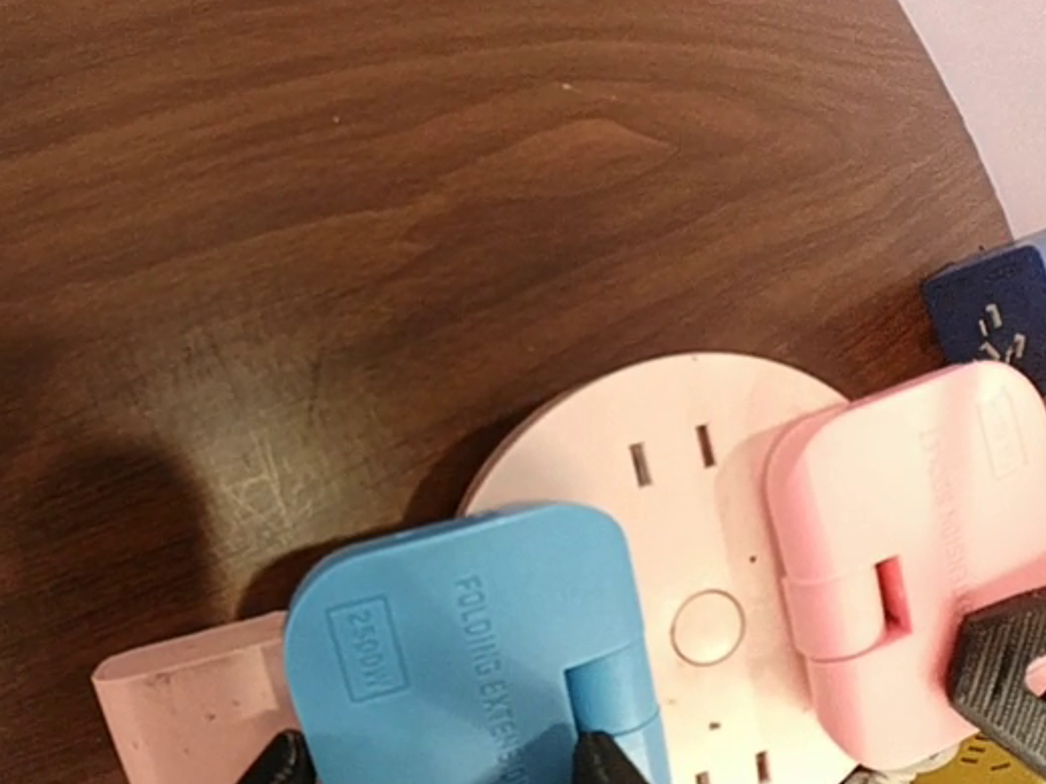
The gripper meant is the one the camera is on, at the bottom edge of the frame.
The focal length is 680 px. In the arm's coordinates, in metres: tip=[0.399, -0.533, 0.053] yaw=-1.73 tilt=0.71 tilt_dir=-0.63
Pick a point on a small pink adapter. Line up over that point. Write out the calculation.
Small pink adapter: pixel (913, 494)
Spot straight below the gripper: (443, 763)
Error right in the picture ~ 0.069 m
Error up in the picture ~ 0.038 m
Picture right, in the arm's axes = (cos(yaw), sin(yaw)) = (cos(-1.73), sin(-1.73)) = (-0.159, -0.987)
Picture up, in the arm's axes = (-sin(yaw), cos(yaw)) = (0.987, -0.159)
Move = error right * picture right + error up * picture up = 0.069 * (-0.159, -0.987) + 0.038 * (0.987, -0.159) = (0.027, -0.074) m
Target = tip + move = (0.399, -0.533) + (0.027, -0.074) = (0.426, -0.607) m
Distance to move = sqrt(0.027**2 + (-0.074)**2) = 0.079 m
Lined up before the move (within 0.02 m)? 0.079 >= 0.02, so no
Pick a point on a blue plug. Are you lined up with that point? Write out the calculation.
Blue plug: pixel (994, 303)
Spot straight below the gripper: (443, 763)
Error right in the picture ~ 0.237 m
Error up in the picture ~ 0.117 m
Picture right, in the arm's axes = (cos(yaw), sin(yaw)) = (cos(-1.73), sin(-1.73)) = (-0.159, -0.987)
Picture up, in the arm's axes = (-sin(yaw), cos(yaw)) = (0.987, -0.159)
Move = error right * picture right + error up * picture up = 0.237 * (-0.159, -0.987) + 0.117 * (0.987, -0.159) = (0.078, -0.253) m
Target = tip + move = (0.399, -0.533) + (0.078, -0.253) = (0.477, -0.786) m
Distance to move = sqrt(0.078**2 + (-0.253)**2) = 0.265 m
Lined up (within 0.02 m)? 0.265 >= 0.02, so no
